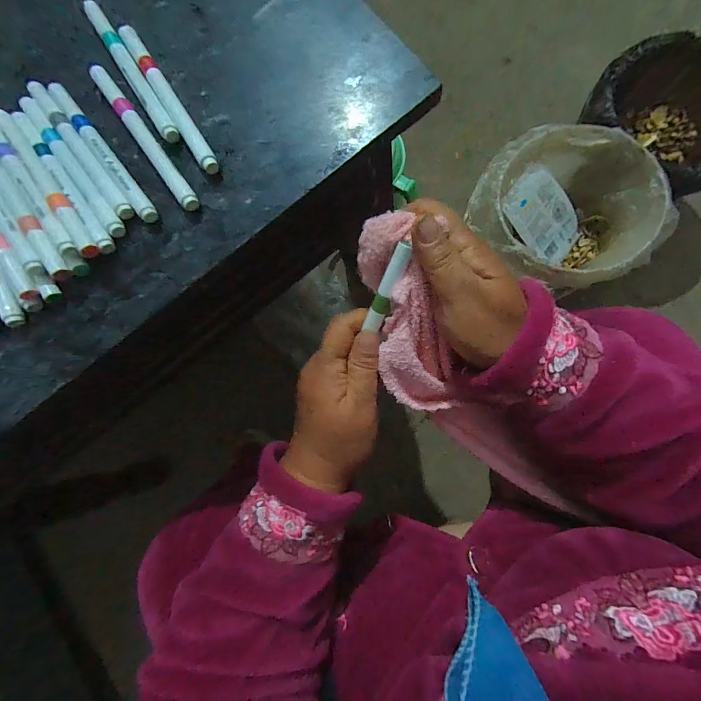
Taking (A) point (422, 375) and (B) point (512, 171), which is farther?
(B) point (512, 171)

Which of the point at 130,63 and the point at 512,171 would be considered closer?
the point at 130,63

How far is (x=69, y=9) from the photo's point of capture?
0.281 m

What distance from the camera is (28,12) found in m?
0.285

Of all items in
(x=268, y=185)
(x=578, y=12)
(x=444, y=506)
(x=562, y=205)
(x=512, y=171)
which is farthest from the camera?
(x=578, y=12)

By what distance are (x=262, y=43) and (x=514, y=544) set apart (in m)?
0.430

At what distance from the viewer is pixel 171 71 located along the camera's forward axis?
24.7 cm

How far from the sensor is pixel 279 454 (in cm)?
27.5

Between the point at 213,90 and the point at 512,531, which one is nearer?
the point at 213,90

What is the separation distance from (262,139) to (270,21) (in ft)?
0.308

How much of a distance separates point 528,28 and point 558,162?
1.855 ft

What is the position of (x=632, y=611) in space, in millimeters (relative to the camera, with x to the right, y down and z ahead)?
(141, 131, 170)

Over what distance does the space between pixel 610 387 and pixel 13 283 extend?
1.301 feet

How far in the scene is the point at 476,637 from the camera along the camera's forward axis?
0.431 feet

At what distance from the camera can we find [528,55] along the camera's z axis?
872 mm

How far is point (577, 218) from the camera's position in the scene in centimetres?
67.6

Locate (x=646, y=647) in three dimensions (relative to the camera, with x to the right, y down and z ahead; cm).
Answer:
(13.5, 13.5, 15.4)

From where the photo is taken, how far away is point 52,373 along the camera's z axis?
24.1 cm

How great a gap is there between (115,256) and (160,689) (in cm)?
29.6

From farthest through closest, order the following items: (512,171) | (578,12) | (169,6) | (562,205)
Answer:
1. (578,12)
2. (562,205)
3. (512,171)
4. (169,6)

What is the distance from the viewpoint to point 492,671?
0.397ft

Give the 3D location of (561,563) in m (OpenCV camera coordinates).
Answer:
(0.129, 0.130, 0.207)

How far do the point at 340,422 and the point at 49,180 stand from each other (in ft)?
0.868
